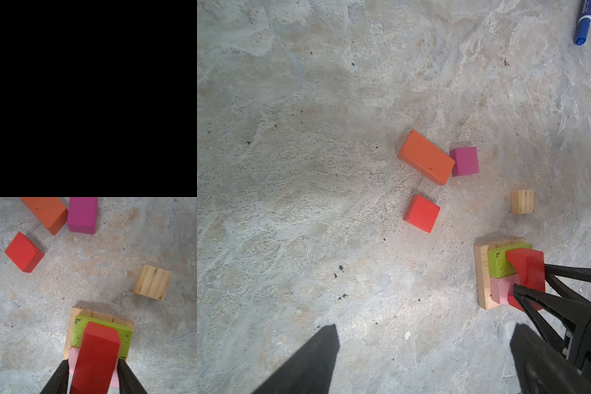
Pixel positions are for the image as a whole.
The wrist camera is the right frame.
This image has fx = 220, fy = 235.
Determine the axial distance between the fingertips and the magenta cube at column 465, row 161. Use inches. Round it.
8 in
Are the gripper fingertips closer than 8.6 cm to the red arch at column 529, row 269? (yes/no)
no
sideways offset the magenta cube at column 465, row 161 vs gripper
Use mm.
51 mm right
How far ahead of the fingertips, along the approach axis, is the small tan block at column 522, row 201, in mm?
208 mm
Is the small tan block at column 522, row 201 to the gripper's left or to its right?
right
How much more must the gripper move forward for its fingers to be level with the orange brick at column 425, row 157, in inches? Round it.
7 in
